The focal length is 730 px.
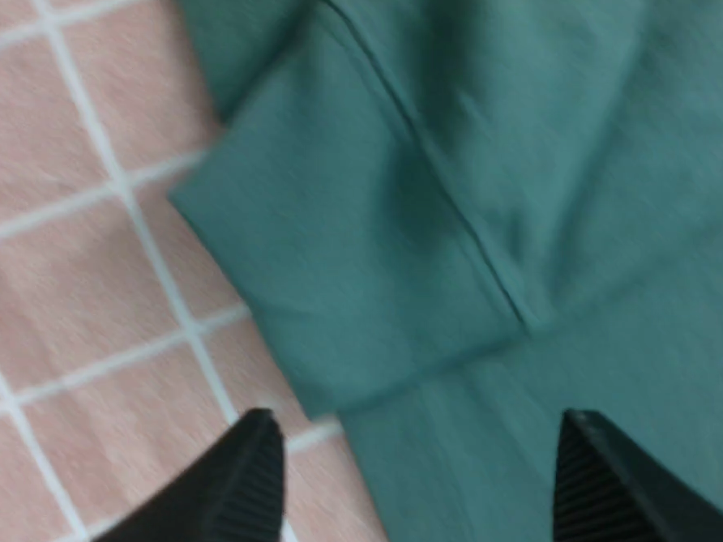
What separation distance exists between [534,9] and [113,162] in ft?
0.348

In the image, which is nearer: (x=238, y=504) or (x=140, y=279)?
(x=238, y=504)

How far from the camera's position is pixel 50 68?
170 millimetres

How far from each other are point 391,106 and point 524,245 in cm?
4.8

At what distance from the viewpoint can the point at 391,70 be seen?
6.93 inches

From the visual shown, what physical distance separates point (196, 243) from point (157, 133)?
0.088ft

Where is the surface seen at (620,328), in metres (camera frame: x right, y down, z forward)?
(0.068, 0.015, 0.189)

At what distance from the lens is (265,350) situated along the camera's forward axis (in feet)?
0.603

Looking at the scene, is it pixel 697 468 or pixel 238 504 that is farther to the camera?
pixel 697 468

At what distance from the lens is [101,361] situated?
18.1cm

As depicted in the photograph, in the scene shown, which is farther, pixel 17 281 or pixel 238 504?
pixel 17 281

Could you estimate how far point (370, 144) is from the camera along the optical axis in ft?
0.584

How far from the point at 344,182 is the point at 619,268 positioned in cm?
7.4

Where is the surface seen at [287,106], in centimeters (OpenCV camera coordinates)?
(-1.7, -3.9, 17.5)

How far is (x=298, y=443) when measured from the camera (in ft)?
0.626

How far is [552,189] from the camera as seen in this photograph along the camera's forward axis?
182mm

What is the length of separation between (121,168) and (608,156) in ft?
0.389

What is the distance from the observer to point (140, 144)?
0.174 meters

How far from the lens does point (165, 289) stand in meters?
0.179

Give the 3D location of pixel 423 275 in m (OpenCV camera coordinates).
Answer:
(0.016, 0.001, 0.183)

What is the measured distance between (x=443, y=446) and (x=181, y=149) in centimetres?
10.1
